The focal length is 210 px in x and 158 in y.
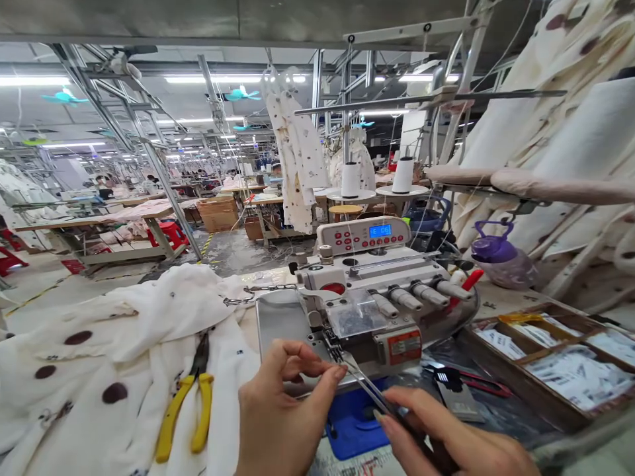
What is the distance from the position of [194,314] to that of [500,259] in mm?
626

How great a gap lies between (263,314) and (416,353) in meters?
0.24

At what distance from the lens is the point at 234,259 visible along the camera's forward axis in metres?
2.13

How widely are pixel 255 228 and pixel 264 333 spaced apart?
2.09 m

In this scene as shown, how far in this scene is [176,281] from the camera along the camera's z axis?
1.352ft

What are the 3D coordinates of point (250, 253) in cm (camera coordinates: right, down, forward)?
(-73.7, 21.9, 221.9)

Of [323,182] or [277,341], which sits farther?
[323,182]

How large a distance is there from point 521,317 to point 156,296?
25.67 inches

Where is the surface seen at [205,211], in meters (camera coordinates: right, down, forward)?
(-1.778, -0.558, 3.147)

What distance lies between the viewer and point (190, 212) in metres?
3.89

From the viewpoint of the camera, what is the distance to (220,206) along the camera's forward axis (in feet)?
9.99

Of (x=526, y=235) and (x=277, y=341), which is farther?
(x=526, y=235)

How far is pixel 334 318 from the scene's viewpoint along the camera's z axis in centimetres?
18.9

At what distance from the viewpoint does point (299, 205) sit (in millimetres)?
1368

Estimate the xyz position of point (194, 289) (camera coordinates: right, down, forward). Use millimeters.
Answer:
(-260, 143, 419)

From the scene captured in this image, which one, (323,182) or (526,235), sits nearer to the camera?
(526,235)

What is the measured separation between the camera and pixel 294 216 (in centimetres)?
137.8

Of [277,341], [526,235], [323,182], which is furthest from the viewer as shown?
[323,182]

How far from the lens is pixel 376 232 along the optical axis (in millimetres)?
343

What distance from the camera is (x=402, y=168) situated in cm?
52.9

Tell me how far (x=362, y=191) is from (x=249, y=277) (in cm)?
45.8

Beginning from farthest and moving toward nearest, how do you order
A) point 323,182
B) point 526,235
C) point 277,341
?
1. point 323,182
2. point 526,235
3. point 277,341

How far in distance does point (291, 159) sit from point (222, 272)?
1583mm
